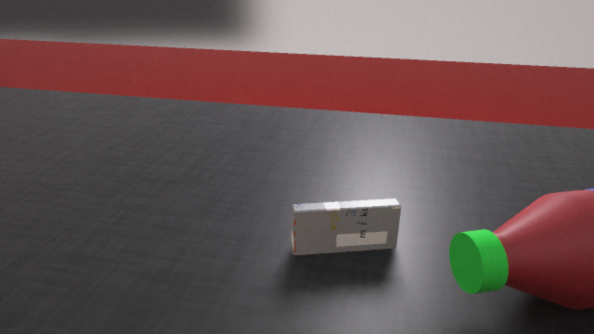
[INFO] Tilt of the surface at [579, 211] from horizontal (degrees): 28°
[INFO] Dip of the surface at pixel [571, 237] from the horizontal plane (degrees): 46°
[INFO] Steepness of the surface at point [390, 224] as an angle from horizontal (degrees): 90°
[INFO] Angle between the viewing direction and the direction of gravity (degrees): 66°
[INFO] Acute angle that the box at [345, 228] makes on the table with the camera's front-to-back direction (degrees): 82°
